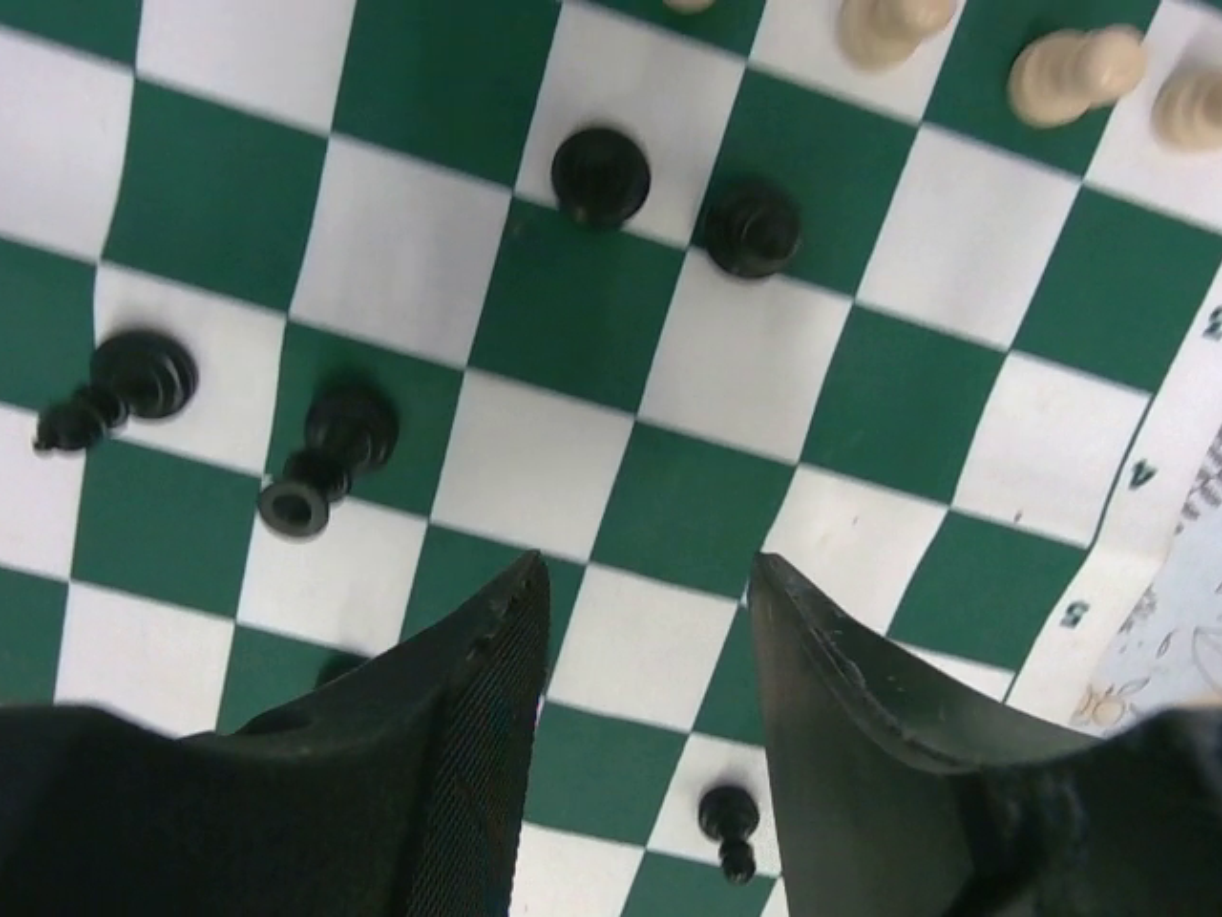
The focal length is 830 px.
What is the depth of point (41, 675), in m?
0.19
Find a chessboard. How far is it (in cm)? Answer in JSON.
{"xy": [228, 172], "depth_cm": 16.1}
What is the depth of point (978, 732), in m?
0.07
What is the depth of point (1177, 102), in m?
0.16
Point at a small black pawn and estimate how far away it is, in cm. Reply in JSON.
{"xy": [144, 367], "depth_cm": 16.2}
